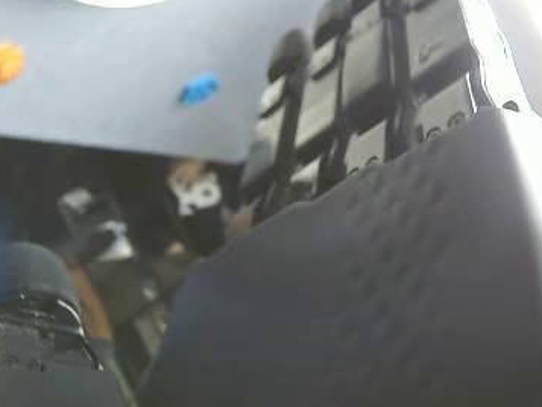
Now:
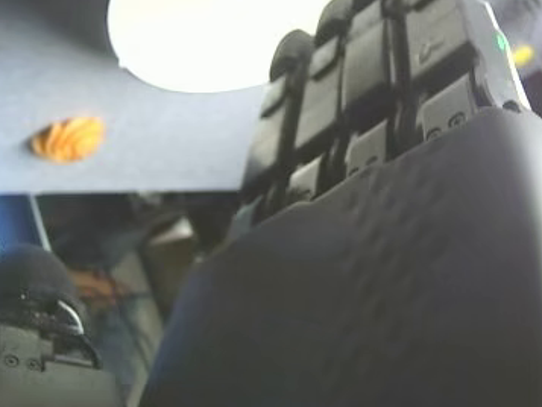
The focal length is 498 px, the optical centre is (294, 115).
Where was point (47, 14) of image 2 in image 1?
out of view
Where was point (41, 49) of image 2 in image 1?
out of view
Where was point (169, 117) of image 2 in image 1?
[81, 54]
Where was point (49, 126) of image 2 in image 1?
out of view
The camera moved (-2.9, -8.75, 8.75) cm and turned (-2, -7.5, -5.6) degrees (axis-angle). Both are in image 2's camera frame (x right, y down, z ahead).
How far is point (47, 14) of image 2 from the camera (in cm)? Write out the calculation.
In image 1: out of view, so can't triangulate
Depth ≈ 21.4 cm
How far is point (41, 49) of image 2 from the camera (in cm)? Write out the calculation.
In image 1: out of view, so can't triangulate
Depth ≈ 23.4 cm
